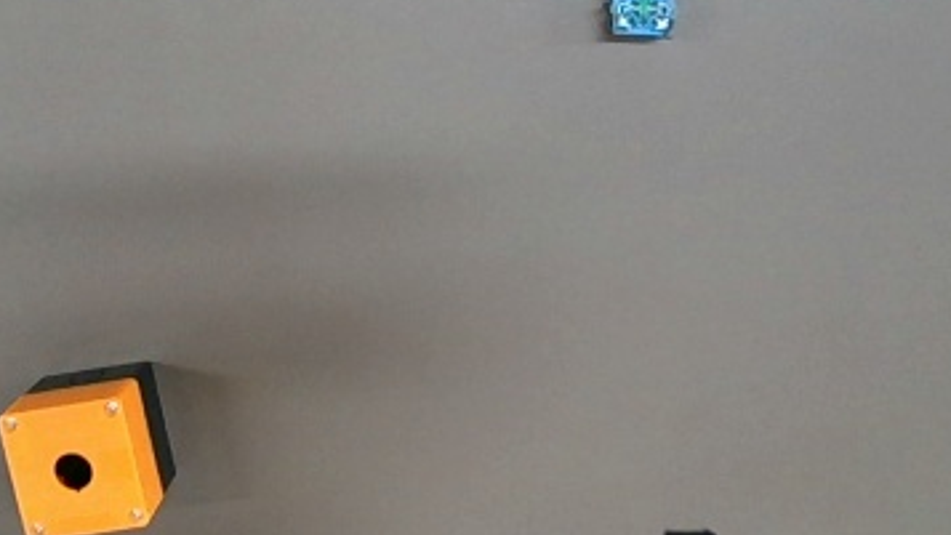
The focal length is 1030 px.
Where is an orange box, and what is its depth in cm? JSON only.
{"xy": [86, 445], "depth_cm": 56.6}
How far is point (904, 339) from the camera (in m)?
0.614
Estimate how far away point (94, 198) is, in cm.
61.0
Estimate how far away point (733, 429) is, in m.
0.626
